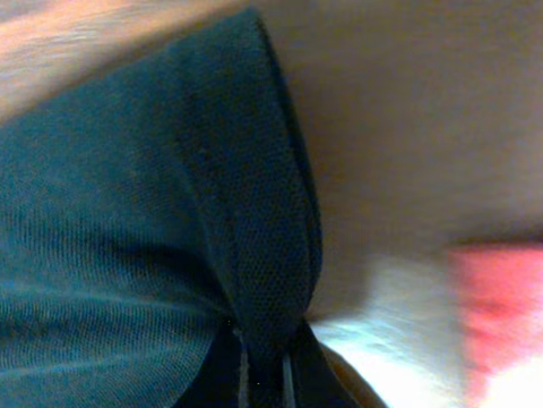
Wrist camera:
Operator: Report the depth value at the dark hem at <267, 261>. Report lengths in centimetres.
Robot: Around 9.0 cm.
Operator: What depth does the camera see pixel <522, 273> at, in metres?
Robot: Somewhere near 0.086 m.
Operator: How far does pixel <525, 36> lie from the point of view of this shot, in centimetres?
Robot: Roughly 7.8 cm.
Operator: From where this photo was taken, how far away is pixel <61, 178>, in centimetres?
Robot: 9.4 cm.
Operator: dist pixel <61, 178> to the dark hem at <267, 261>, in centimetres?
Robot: Roughly 5.7 cm.
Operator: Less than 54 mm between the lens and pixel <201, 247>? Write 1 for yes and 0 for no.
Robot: 0
